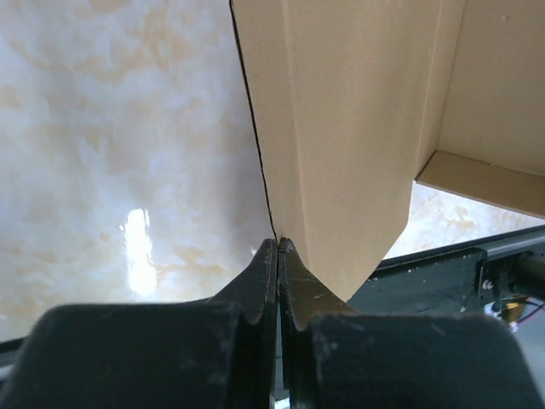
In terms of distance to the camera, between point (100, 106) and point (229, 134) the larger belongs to point (229, 134).
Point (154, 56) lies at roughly 9.6 inches from the camera.
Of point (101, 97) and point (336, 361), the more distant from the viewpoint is point (101, 97).
